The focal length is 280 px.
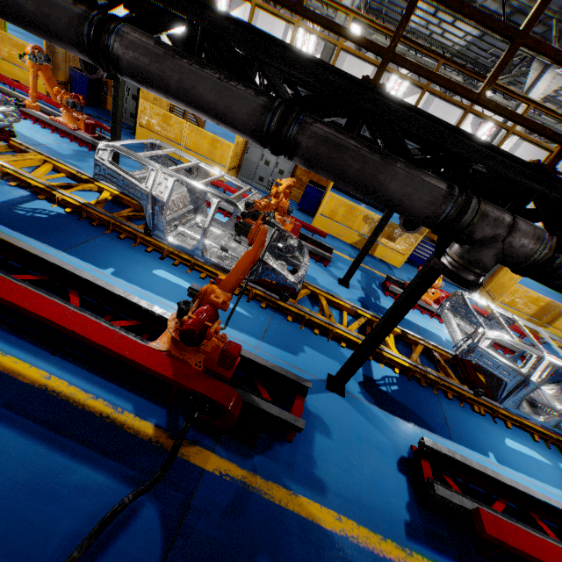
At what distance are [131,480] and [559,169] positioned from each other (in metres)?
33.9

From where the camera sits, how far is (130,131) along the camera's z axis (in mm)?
11953

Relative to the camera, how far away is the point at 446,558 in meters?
3.61

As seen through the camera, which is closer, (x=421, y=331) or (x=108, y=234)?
(x=108, y=234)

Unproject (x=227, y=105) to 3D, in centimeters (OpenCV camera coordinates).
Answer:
(-53, -175, 280)

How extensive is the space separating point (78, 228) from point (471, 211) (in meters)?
6.82

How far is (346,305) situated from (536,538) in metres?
4.74

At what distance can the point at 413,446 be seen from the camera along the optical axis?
4707mm

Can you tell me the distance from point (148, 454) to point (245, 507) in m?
1.26

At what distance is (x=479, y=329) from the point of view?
5.36m

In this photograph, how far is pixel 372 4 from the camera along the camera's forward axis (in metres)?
15.4

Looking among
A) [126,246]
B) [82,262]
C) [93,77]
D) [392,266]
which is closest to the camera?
[82,262]

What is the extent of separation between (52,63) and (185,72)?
13.3 m

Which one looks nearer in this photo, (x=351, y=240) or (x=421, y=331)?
(x=421, y=331)

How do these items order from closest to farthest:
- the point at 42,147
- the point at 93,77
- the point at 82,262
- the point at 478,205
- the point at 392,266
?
the point at 478,205
the point at 82,262
the point at 93,77
the point at 42,147
the point at 392,266

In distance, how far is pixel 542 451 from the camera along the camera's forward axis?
19.6 ft

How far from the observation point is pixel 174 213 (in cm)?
653

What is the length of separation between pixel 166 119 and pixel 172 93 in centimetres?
963

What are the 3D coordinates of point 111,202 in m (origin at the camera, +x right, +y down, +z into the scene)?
(-4.27, -1.99, 7.10)

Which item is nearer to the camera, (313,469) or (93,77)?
(313,469)

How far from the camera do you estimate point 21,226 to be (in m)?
5.27

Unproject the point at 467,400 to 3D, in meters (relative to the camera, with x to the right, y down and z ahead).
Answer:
(4.13, 2.65, 6.22)

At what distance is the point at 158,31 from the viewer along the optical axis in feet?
10.2
